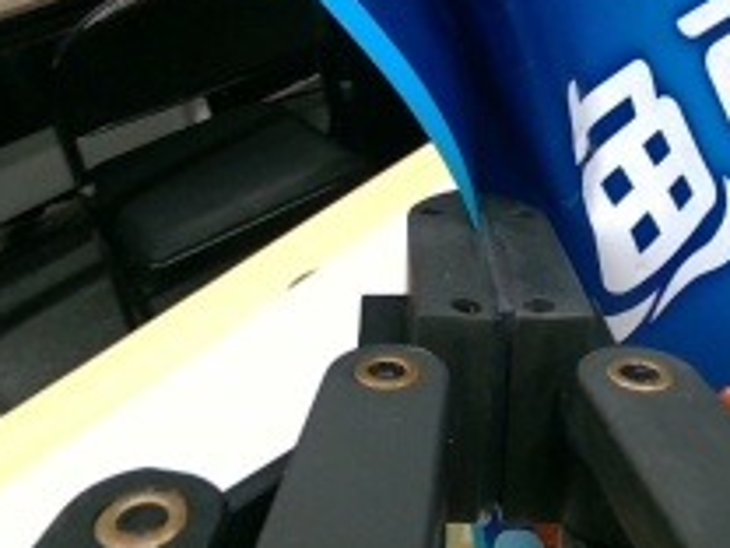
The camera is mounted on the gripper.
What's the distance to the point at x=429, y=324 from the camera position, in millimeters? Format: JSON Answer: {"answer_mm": 84}
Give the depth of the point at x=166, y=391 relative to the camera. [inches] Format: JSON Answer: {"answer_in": 19.3}
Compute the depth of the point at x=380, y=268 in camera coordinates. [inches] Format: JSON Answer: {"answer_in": 21.8}
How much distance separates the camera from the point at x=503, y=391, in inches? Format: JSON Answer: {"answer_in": 3.4}
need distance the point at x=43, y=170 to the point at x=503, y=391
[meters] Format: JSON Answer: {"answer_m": 1.776}
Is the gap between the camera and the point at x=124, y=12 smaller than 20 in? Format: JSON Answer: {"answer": false}
